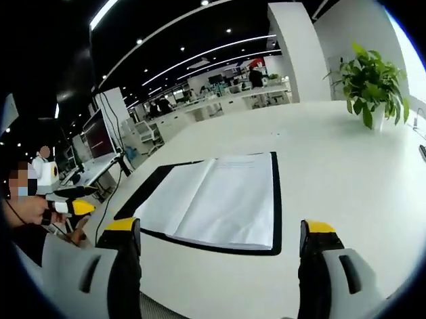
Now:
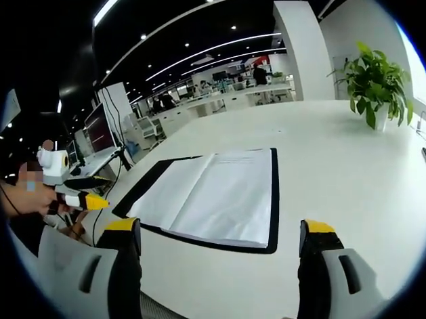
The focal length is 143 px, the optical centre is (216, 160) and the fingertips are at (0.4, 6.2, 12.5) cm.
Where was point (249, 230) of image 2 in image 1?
[254, 233]
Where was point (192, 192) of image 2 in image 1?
[195, 197]
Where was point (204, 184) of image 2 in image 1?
[207, 189]
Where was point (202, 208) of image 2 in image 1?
[205, 213]
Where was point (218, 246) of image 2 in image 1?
[223, 250]
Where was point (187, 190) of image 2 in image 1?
[190, 196]
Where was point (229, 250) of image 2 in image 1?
[234, 253]
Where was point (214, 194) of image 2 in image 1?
[217, 199]
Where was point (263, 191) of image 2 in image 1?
[265, 195]
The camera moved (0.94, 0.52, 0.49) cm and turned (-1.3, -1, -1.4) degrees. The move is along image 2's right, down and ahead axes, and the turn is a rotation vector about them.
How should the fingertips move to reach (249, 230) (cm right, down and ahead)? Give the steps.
Same point in image 1: (254, 233)
Lens distortion: too large to triangulate
Estimated depth: about 19.7 cm
Right of the camera: about 5.0 cm
Down from the camera: about 10.8 cm
From the fingertips = (right, down, depth) - fingertips = (5.0, 10.8, 19.7) - (0.4, 6.2, 12.5) = (4.6, 4.6, 7.2) cm
Between the fingers? no
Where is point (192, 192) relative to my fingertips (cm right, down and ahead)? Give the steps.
Same point in image 1: (195, 197)
Lens distortion: small
Without the rotation = (195, 197) rotated by (1.3, 1, 1.4) degrees = (197, 193)
Disparity in x = 197 - 192 = 5 px, too small to triangulate
Estimated depth: about 33.8 cm
Right of the camera: about -5.9 cm
Down from the camera: about 7.7 cm
From the fingertips = (right, down, depth) - fingertips = (-5.9, 7.7, 33.8) - (0.4, 6.2, 12.5) = (-6.3, 1.5, 21.3) cm
Between the fingers? no
